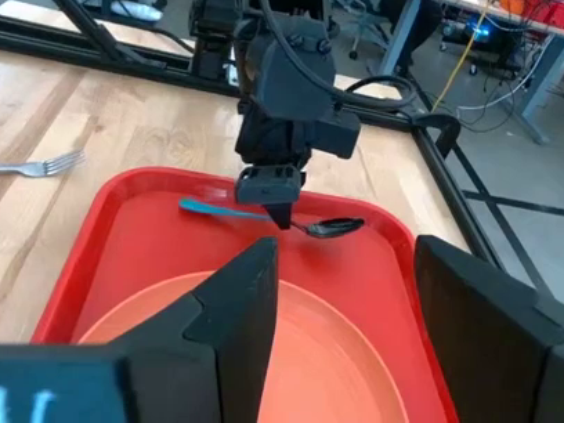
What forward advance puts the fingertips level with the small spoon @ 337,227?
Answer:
35 cm
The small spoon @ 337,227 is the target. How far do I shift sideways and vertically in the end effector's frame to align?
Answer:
right 3 cm, then down 17 cm
